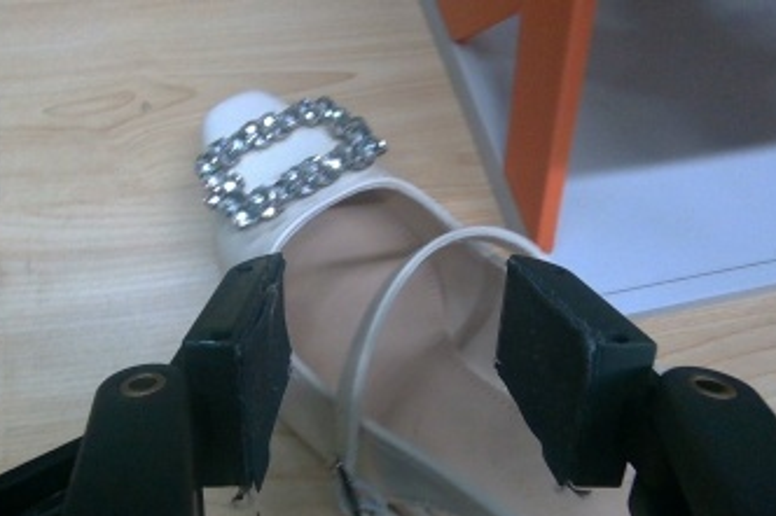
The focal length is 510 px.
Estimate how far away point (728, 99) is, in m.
0.241
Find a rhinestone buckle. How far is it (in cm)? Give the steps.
Location: (251, 206)
Edges: (204, 200), (359, 117)
Size in pixels = √((359 - 204)² + (200 - 117)²) = 176 px
True size ≈ 5.8 cm
Distance = focal length · true size / size in pixels = 510 · 5.8 / 176 = 16.8 cm
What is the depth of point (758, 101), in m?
0.242
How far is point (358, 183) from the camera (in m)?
0.157
